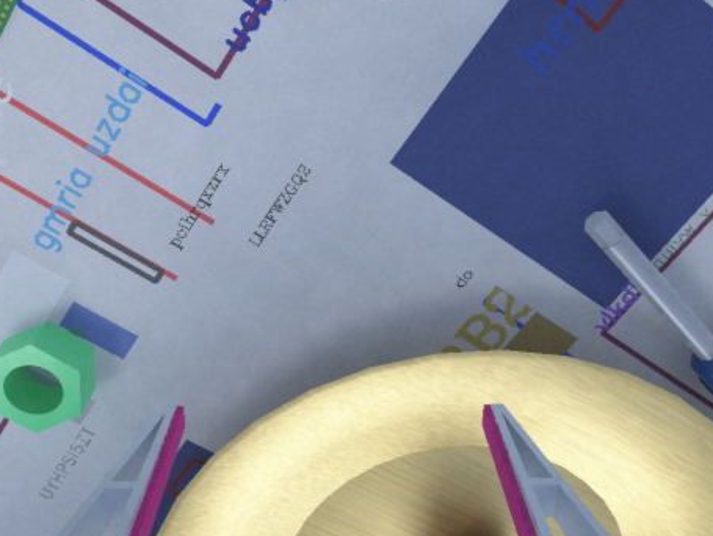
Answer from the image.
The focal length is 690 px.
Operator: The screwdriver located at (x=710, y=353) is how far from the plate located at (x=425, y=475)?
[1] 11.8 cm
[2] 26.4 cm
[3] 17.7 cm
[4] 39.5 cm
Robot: [1]
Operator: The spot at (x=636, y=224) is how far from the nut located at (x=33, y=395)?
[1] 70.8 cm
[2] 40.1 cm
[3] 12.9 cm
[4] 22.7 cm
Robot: [4]
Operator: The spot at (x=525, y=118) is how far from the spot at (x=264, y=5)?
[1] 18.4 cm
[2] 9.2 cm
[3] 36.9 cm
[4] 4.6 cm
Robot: [2]
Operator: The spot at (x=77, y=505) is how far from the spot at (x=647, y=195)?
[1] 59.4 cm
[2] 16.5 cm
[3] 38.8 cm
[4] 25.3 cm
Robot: [4]
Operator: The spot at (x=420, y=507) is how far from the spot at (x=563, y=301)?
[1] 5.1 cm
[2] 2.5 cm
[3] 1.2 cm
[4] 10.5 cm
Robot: [4]
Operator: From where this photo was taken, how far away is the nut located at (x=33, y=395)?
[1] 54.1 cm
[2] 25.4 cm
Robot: [2]
